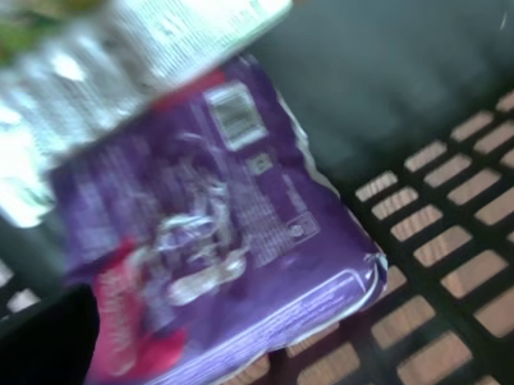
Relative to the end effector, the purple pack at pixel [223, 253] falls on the left.
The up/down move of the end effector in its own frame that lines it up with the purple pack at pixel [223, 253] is 33 mm down.
